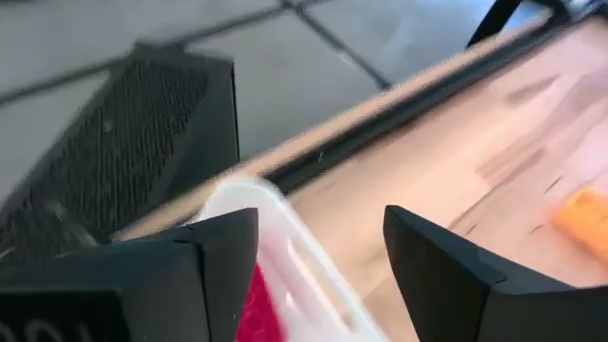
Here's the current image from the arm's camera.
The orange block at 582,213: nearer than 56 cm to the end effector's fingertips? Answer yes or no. Yes.
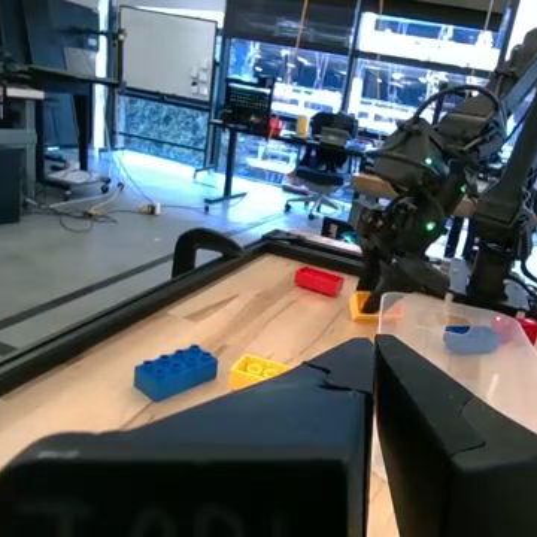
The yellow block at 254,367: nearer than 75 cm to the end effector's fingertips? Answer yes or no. Yes.
